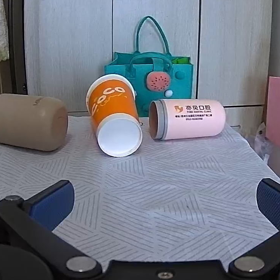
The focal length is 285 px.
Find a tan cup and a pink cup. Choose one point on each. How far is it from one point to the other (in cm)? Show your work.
Tan cup: at (28, 122), depth: about 35.1 cm
Pink cup: at (188, 119), depth: about 42.4 cm
Gap across the image: about 21.8 cm
Depth gap = 42.4 - 35.1 = 7.3 cm
Distance = sqrt(gap across the image^2 + depth gap^2) = sqrt(21.8^2 + 7.3^2) = 23.0 cm
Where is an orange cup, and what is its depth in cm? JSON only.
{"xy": [114, 116], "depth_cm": 36.4}
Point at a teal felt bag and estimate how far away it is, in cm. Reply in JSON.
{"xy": [150, 77], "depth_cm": 91.9}
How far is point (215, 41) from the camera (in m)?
1.164
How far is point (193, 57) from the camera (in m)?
1.166
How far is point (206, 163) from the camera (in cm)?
37.8
